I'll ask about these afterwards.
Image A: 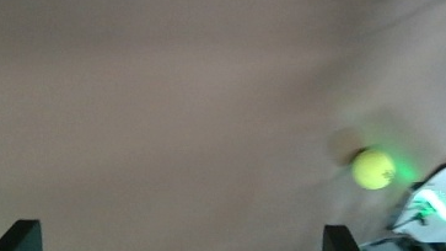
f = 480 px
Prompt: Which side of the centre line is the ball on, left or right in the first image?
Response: right

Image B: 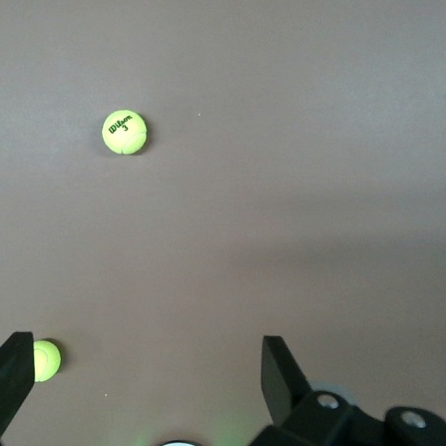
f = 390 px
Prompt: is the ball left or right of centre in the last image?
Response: left

